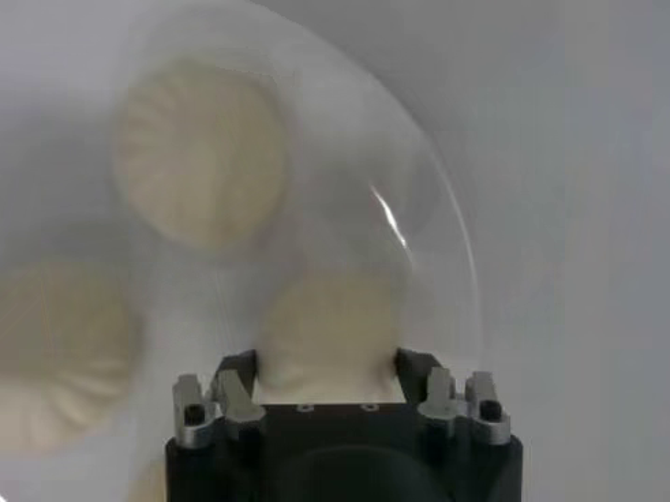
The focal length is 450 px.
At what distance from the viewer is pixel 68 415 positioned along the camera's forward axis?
0.568 ft

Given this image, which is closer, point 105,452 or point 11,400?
point 11,400

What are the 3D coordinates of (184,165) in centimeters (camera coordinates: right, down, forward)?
(-7.1, -4.0, 21.0)

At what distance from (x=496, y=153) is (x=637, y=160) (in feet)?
0.355

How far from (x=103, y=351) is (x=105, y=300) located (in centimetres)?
2.3

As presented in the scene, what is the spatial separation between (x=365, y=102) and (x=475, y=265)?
116 mm

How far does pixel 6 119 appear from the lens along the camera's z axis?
18.3 cm

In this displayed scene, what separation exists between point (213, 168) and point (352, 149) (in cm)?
7.1

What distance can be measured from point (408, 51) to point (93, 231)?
193mm

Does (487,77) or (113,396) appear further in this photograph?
(487,77)

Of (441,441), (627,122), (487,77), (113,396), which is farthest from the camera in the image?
(627,122)

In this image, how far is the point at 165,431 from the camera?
9.26 inches

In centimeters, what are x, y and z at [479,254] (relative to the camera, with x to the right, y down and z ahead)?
(8.5, 0.2, 27.3)

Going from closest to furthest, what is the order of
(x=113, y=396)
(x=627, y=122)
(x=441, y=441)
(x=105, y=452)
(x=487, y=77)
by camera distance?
(x=441, y=441) → (x=113, y=396) → (x=105, y=452) → (x=487, y=77) → (x=627, y=122)

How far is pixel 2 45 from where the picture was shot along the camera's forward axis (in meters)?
0.176

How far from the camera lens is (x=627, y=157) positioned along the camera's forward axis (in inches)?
12.02

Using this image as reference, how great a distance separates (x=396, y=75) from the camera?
25.5cm

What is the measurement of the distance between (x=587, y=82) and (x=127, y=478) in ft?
1.159

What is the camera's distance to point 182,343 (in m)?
0.218

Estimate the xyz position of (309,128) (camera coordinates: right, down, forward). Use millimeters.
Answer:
(-13, -61, 226)

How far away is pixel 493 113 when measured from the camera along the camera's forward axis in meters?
0.275

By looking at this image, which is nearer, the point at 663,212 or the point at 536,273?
the point at 536,273

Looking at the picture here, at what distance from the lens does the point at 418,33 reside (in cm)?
25.9
